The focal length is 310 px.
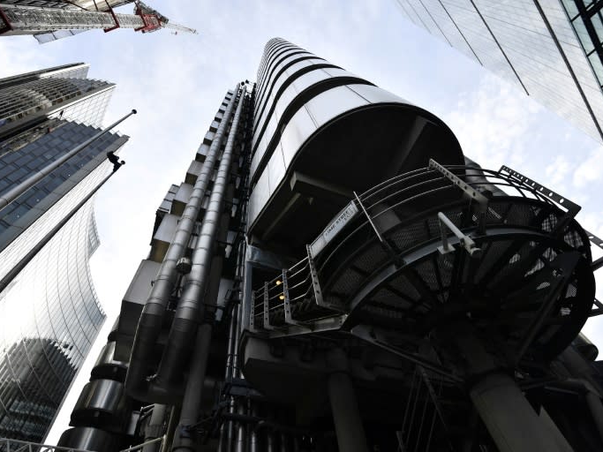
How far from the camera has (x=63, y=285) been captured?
248 ft

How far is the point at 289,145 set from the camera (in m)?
12.9

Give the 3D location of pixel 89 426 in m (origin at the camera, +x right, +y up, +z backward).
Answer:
(-13.28, -12.57, -18.80)

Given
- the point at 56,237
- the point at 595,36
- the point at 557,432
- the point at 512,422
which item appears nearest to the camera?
the point at 512,422

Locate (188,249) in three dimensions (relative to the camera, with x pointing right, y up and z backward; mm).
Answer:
(-5927, -1213, -15918)

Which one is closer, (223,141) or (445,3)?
(223,141)

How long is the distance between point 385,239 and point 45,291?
8544cm

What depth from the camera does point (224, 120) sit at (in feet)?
104

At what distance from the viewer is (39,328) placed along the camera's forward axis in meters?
64.8

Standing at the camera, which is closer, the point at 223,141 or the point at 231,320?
the point at 231,320

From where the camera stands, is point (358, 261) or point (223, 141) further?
point (223, 141)

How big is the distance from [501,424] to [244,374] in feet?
21.0

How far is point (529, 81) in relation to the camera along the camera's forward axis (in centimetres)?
3332

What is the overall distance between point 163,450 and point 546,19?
1212 inches

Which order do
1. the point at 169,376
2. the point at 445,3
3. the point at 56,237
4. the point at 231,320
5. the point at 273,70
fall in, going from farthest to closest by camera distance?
the point at 56,237 → the point at 445,3 → the point at 273,70 → the point at 231,320 → the point at 169,376

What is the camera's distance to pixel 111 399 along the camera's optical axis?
19.0 m

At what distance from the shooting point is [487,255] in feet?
23.7

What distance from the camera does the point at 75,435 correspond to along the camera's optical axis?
59.6ft

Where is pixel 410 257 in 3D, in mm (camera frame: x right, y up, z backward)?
(2205, -635, -6401)

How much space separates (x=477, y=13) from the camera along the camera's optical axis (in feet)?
97.8

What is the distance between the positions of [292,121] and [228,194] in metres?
9.68

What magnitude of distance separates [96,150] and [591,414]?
86328mm

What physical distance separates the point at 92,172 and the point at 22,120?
904 inches
